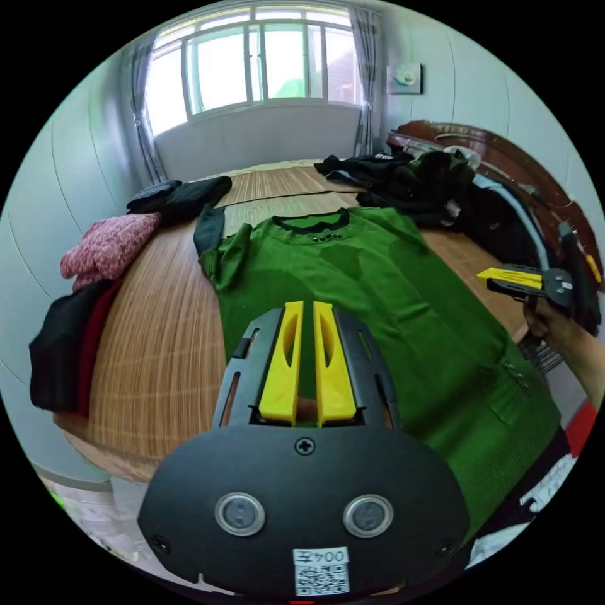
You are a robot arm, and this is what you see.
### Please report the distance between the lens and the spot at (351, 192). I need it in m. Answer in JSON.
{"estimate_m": 0.732}

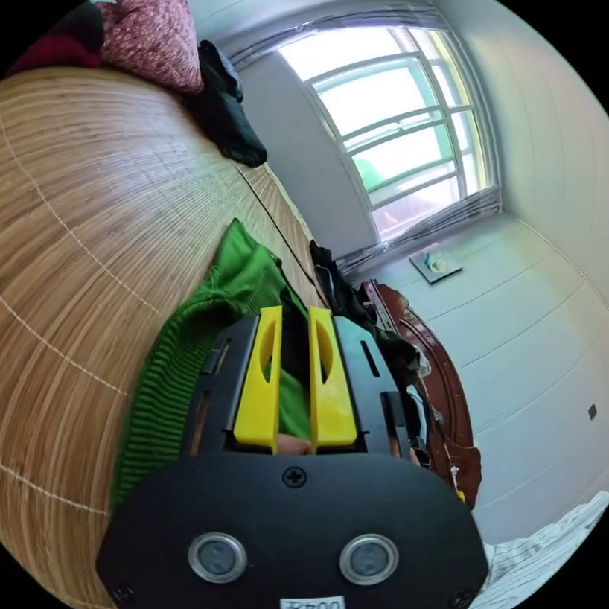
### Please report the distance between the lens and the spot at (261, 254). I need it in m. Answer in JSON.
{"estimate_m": 0.440}

